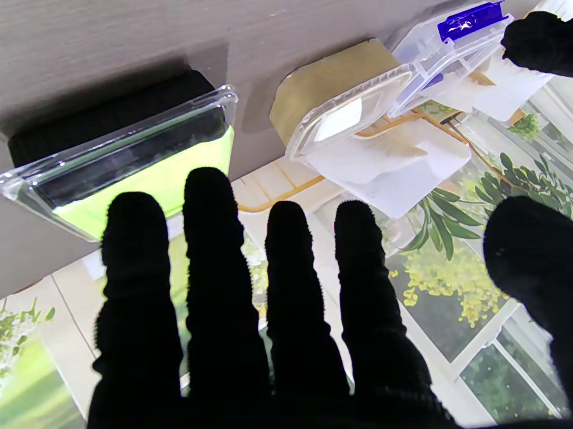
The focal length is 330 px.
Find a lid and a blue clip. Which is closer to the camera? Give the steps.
Lid: pixel (142, 158), depth: about 20.8 cm
Blue clip: pixel (461, 19), depth: about 42.2 cm
Compare the depths: 20.8 < 42.2
Answer: lid
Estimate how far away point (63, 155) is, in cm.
18.3
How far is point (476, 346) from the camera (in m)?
0.486
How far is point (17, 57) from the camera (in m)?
0.156
